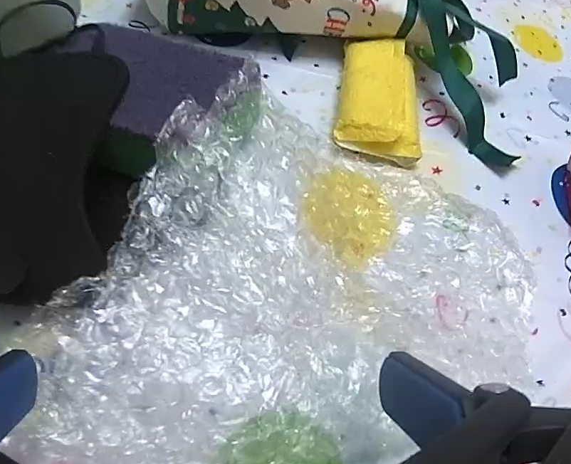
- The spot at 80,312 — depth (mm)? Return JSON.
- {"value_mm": 189}
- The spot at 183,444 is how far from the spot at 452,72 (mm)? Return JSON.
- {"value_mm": 226}
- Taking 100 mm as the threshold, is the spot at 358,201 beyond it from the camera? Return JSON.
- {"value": true}
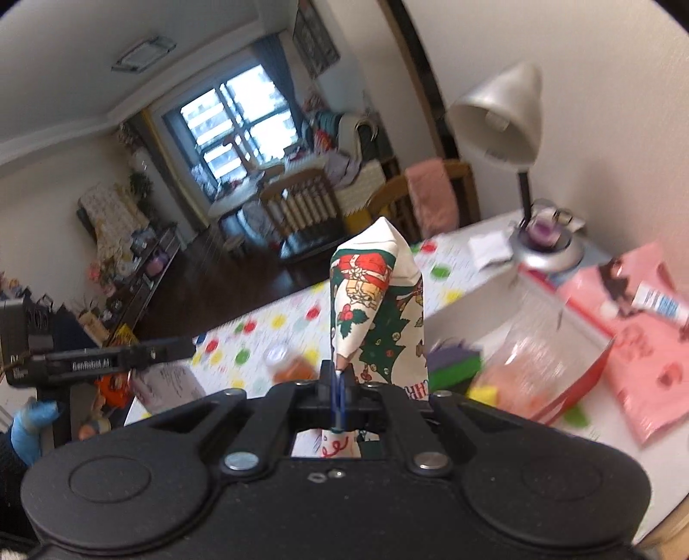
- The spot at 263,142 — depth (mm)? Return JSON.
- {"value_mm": 4533}
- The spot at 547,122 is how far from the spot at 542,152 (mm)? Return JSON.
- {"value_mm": 96}
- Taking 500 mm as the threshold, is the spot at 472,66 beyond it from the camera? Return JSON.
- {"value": true}
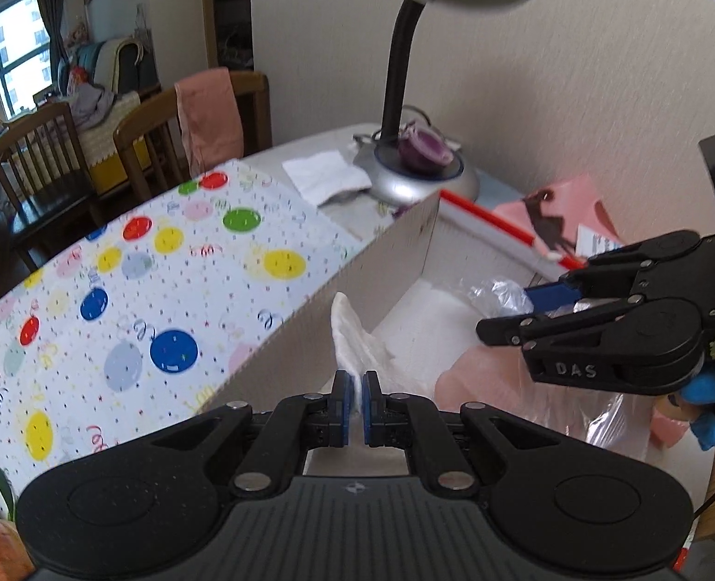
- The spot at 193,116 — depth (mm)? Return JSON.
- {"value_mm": 748}
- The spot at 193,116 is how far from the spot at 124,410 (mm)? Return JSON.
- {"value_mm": 787}
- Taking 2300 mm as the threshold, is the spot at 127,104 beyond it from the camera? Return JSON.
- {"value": false}
